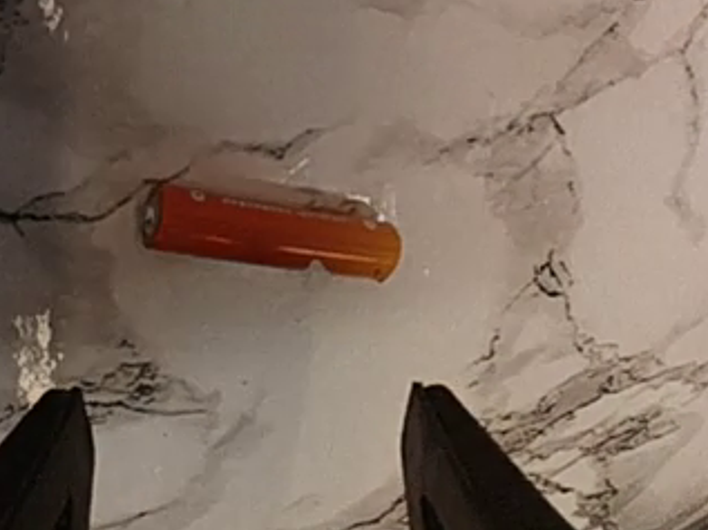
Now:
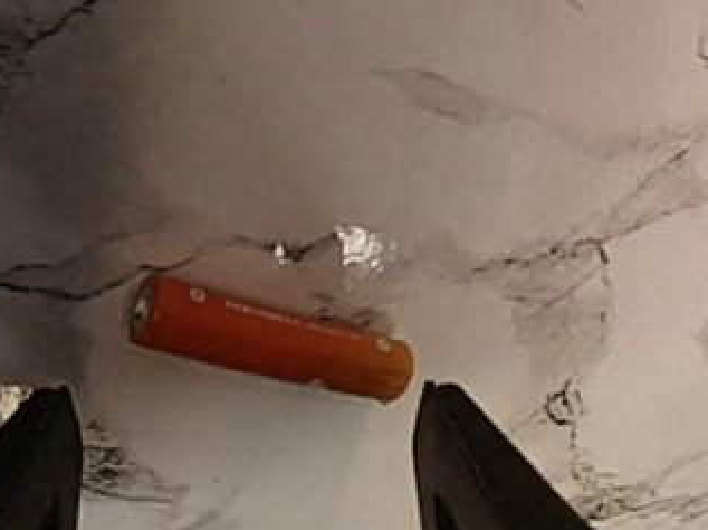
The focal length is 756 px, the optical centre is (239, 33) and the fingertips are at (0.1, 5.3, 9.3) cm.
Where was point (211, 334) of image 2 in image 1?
[215, 232]
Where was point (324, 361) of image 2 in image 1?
[321, 248]
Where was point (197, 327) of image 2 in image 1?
[202, 227]
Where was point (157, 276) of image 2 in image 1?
[160, 186]
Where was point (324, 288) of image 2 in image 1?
[309, 182]
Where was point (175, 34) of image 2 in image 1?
out of view
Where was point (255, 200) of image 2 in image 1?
[234, 108]
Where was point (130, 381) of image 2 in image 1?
[151, 291]
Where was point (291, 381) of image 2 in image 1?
[294, 269]
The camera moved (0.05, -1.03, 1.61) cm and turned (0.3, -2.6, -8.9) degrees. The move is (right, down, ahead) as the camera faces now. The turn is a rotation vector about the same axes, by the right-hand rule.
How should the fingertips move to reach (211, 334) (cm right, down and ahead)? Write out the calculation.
Match in image 1: (215, 232)
Lens distortion: too large to triangulate
Estimated depth: about 9.4 cm
Right of the camera: about -0.4 cm
Down from the camera: about 4.0 cm
Offset = (right, down, depth) - fingertips = (-0.4, 4.0, 9.4) - (0.1, 5.3, 9.3) = (-0.5, -1.3, 0.1) cm
Would closing now pinch that exact spot? maybe
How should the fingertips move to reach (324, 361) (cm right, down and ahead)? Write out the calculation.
Match in image 1: (321, 248)
Lens distortion: too large to triangulate
Estimated depth: about 10.0 cm
Right of the camera: about 1.2 cm
Down from the camera: about 4.6 cm
Offset = (right, down, depth) - fingertips = (1.2, 4.6, 10.0) - (0.1, 5.3, 9.3) = (1.1, -0.7, 0.7) cm
Would closing now pinch that exact spot? maybe
